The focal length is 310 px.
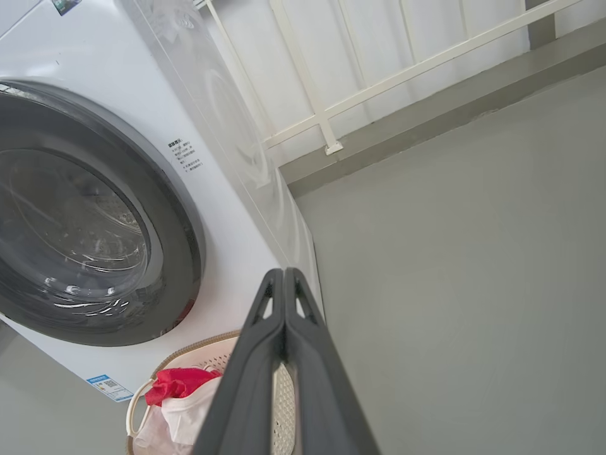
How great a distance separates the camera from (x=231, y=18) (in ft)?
3.908

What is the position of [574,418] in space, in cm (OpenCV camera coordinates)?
(35.8, 25.0, 40.3)

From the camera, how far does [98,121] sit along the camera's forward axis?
1.203 ft

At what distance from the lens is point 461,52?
125.0 cm

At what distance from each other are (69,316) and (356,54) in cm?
127.9

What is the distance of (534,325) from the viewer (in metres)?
0.532

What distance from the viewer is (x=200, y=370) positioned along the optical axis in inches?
21.05

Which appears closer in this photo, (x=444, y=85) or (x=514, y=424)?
(x=514, y=424)

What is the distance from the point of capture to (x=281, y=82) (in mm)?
1310

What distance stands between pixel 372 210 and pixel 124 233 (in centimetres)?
74.6

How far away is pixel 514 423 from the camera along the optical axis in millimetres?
425

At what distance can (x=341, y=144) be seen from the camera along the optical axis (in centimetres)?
138.1

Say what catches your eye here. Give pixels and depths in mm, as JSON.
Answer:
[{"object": "white railing", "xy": [377, 88], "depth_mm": 1293}]

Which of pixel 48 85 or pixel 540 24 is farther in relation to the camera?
pixel 540 24

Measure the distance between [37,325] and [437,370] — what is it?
75.1 cm

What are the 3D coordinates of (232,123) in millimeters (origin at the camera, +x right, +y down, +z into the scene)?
(-138, -201, 609)

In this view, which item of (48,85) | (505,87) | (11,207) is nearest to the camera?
(48,85)

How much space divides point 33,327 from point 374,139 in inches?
48.95
